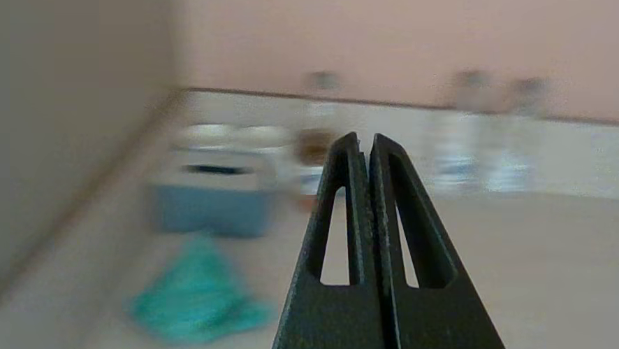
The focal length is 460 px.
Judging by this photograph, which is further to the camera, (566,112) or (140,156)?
(566,112)

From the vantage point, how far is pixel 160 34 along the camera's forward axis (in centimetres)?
66.8

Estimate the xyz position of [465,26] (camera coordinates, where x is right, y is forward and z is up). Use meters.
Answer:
(0.253, 0.720, 0.239)

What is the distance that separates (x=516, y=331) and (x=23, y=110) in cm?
58.0

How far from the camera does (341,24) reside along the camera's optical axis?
72.9cm

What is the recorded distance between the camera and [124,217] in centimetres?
57.0

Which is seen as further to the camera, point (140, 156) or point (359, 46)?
point (359, 46)

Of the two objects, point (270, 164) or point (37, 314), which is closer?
point (37, 314)

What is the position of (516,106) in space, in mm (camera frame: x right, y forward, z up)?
(334, 717, 109)

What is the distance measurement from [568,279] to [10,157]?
69.1cm

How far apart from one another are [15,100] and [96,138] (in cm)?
13.7

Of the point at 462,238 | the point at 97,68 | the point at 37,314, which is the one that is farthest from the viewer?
the point at 462,238

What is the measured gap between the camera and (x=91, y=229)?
49.8cm

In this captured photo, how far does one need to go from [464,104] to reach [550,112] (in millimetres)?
179

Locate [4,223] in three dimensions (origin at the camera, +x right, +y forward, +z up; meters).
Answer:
(-0.258, 0.390, -0.041)

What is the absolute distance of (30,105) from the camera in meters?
0.408

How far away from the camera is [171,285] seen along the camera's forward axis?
0.515 metres

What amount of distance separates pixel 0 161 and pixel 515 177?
707 millimetres

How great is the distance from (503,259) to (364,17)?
1.418 ft

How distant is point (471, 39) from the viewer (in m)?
0.730

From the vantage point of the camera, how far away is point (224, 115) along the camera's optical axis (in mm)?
803

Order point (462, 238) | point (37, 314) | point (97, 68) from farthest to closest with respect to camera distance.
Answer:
1. point (462, 238)
2. point (97, 68)
3. point (37, 314)

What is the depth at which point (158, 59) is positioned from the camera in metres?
0.671
